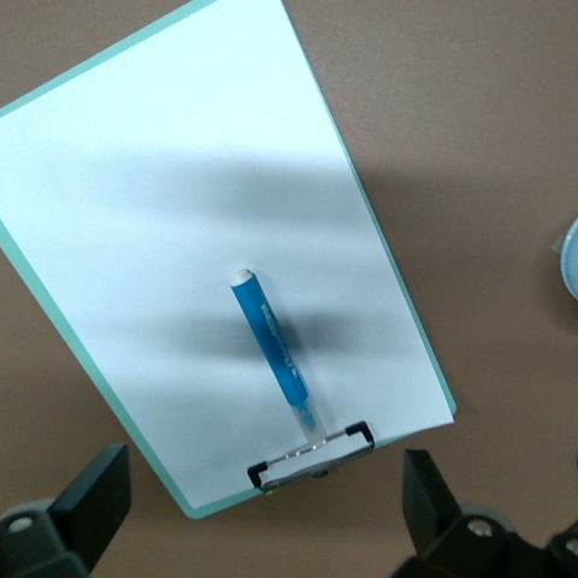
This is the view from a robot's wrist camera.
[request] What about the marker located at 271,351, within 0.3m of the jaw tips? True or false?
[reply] True
